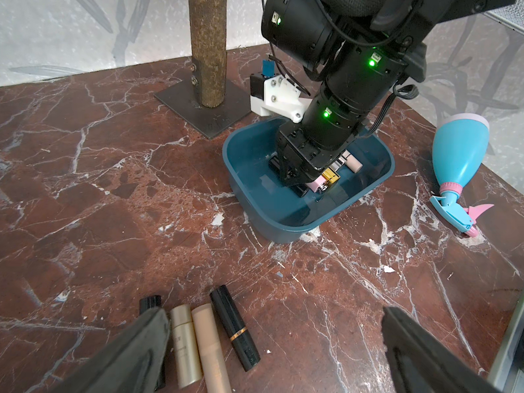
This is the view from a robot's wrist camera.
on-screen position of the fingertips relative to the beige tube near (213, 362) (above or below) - above
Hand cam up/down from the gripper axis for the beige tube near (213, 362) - down
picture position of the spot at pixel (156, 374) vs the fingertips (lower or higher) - lower
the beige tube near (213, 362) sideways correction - left: 56 mm
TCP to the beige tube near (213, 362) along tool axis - 56 mm
